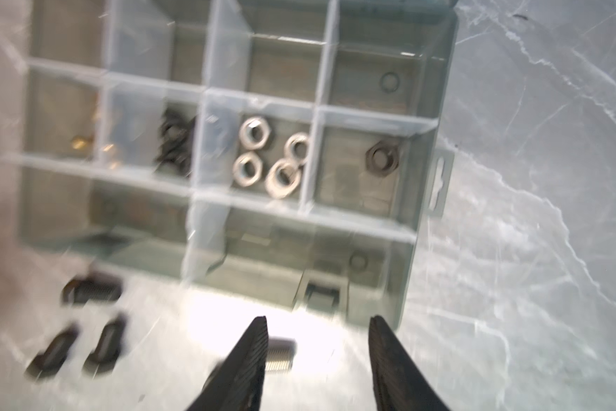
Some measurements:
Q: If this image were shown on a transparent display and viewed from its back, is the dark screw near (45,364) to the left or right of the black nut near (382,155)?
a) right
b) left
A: a
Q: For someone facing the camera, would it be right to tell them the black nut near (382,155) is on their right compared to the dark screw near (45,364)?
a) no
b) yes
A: a
